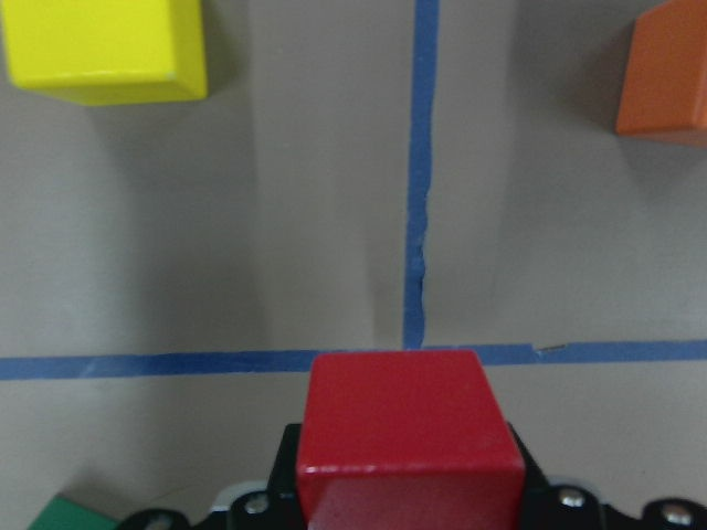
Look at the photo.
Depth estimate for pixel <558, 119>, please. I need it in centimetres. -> 21.1
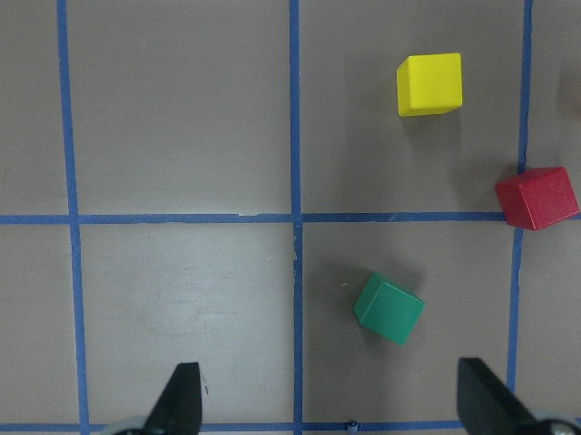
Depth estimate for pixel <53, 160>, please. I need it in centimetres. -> 44.4
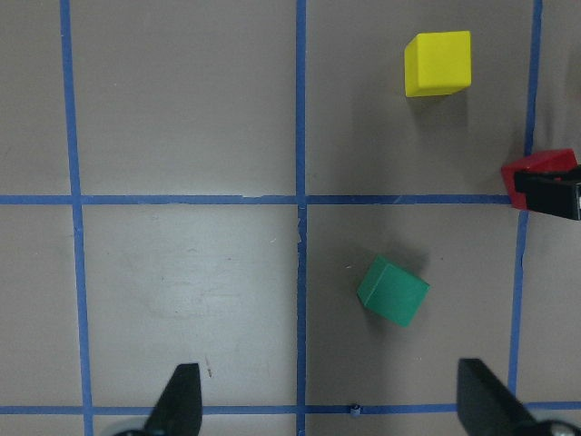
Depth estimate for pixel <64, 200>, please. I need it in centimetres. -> 44.7
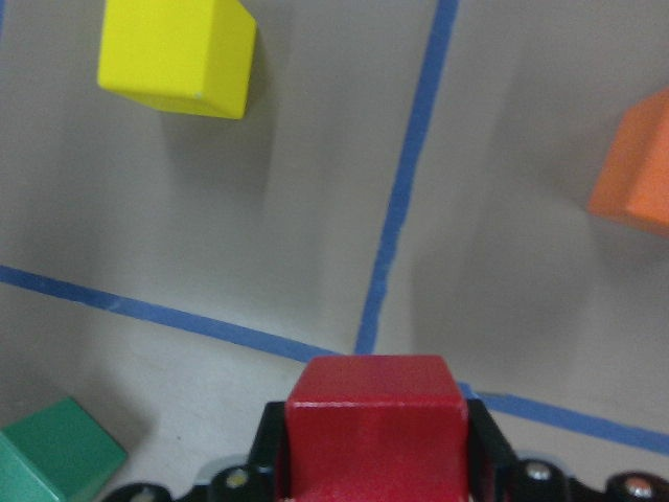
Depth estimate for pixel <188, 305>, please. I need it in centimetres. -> 26.9
